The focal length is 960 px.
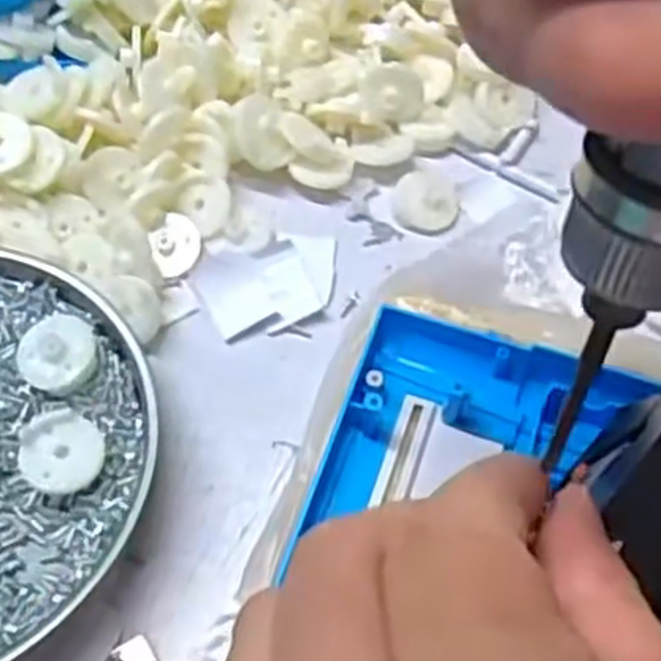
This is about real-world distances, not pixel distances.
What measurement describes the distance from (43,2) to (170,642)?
22.3 cm

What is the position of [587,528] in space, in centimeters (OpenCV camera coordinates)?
(4.4, 3.3, 16.7)

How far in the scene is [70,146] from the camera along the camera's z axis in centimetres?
31.9

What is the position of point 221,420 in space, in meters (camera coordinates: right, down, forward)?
(-0.034, 0.027, 0.296)

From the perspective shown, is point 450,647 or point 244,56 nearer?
point 450,647

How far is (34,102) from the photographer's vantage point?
1.052ft

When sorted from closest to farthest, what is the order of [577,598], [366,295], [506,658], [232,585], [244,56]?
[506,658]
[577,598]
[232,585]
[366,295]
[244,56]

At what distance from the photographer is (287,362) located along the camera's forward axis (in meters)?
0.309

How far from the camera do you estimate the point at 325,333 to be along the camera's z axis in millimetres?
314

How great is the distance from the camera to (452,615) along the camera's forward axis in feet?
0.425

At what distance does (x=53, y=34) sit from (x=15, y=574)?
0.612 ft

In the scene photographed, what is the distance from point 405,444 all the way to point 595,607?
11.1cm

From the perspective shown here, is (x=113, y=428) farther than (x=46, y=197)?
No

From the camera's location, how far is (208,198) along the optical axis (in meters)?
0.326

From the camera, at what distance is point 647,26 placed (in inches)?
3.59

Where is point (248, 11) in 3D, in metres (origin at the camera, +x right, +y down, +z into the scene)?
(-0.031, -0.120, 0.354)

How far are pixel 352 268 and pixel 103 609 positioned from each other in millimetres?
133

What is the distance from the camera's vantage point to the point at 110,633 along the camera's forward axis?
0.862 ft

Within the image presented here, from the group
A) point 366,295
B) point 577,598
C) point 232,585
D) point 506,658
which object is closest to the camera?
point 506,658

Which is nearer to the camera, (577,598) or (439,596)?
(439,596)

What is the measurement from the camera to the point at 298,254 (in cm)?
32.2

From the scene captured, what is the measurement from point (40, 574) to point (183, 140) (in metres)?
0.149

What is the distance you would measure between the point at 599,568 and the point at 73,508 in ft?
0.521
